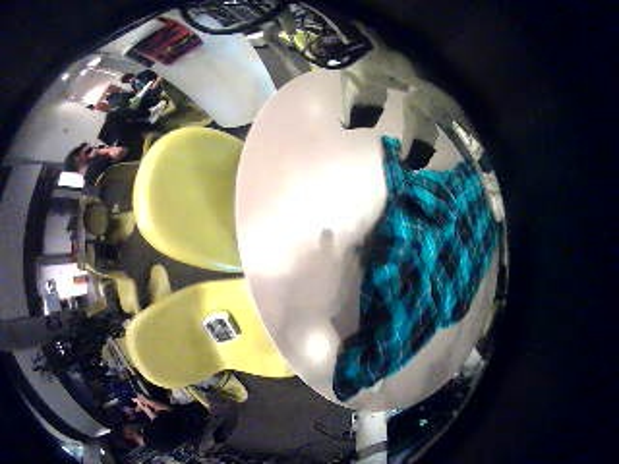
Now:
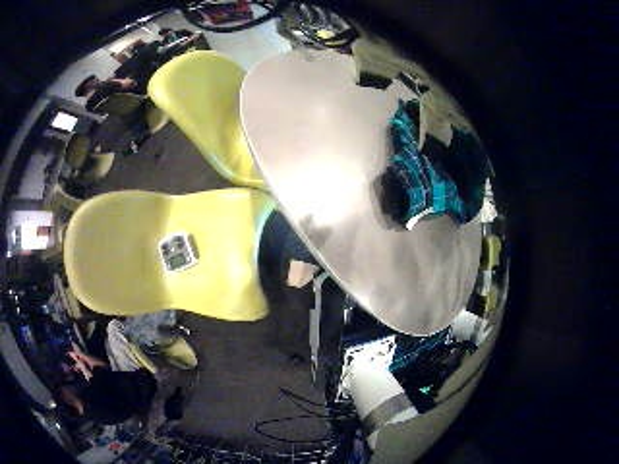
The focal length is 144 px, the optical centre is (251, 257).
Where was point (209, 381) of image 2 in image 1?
[261, 408]
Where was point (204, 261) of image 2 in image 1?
[245, 335]
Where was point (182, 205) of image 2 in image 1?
[216, 291]
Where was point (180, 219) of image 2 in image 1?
[217, 301]
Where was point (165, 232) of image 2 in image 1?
[207, 313]
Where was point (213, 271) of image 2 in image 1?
[254, 343]
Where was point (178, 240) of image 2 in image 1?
[220, 322]
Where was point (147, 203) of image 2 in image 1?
[186, 298]
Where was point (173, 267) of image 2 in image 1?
[220, 340]
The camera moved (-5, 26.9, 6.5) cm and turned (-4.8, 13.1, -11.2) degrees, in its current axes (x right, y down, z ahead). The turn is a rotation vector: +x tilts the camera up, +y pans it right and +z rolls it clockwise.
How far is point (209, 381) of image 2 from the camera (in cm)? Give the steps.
Match in image 1: (261, 408)
Lens distortion: too large to triangulate
Depth by eye ≈ 110.7 cm
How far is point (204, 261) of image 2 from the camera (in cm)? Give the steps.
Match in image 1: (245, 335)
Lens distortion: too large to triangulate
Depth by eye ≈ 55.0 cm
